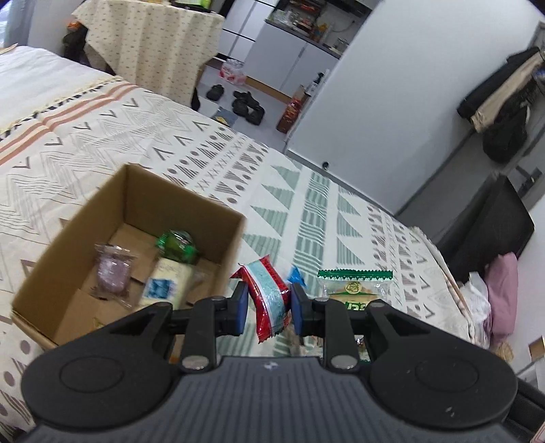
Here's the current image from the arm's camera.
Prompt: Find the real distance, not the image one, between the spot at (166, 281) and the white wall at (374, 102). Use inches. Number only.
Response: 59.1

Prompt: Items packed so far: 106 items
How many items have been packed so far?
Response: 106 items

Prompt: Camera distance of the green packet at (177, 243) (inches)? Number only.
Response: 10.3

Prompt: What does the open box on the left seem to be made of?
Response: It seems to be made of brown cardboard.

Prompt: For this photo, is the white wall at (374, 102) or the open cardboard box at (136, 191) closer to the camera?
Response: open cardboard box

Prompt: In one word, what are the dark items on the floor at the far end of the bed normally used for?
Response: Walking

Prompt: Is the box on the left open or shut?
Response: Open at the top

